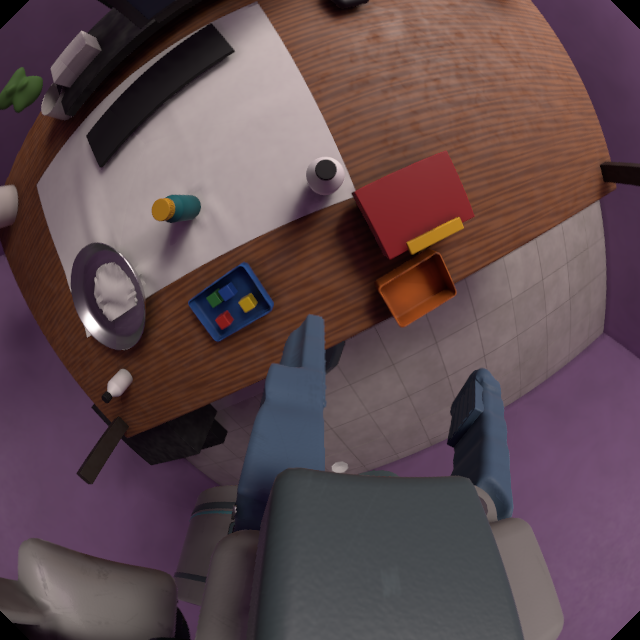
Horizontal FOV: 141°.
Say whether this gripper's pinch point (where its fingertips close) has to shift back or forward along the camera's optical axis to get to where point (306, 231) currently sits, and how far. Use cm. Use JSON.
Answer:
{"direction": "forward", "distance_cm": 35.9}

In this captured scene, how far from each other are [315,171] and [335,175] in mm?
47

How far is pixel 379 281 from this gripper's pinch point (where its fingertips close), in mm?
409

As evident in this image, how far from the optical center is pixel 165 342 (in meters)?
0.621

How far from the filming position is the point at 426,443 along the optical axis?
1.876 metres

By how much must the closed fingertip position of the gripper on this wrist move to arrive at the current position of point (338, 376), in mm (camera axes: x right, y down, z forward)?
(115, 334, 1422)

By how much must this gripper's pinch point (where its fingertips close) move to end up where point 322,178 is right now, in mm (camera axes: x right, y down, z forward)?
(5, -220, 193)

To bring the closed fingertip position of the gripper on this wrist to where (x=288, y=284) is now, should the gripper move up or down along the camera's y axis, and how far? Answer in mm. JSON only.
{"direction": "up", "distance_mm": 89}

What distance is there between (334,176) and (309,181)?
60 millimetres

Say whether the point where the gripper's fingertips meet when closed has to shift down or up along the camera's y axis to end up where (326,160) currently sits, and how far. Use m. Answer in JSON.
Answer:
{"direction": "up", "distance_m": 0.245}

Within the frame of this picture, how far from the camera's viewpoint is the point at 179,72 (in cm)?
32.1

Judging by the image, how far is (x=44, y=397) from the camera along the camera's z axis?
40.70 inches

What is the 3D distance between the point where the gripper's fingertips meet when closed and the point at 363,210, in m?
0.356

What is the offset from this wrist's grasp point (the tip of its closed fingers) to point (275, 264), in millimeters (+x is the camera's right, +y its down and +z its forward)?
(-93, -130, 388)

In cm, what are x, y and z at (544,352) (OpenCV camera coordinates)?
(178.8, 25.9, 152.1)

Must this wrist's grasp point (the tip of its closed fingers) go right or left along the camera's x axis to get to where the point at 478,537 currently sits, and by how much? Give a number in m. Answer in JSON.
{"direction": "right", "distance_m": 0.022}

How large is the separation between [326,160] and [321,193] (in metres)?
0.099

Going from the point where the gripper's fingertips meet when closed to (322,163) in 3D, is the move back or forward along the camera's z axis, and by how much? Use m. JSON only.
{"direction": "forward", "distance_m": 0.183}

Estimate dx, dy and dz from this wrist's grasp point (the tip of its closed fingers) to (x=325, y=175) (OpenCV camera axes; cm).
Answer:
(0.9, -22.4, 19.0)

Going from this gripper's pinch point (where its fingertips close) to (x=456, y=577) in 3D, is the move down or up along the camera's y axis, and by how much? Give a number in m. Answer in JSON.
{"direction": "down", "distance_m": 0.017}
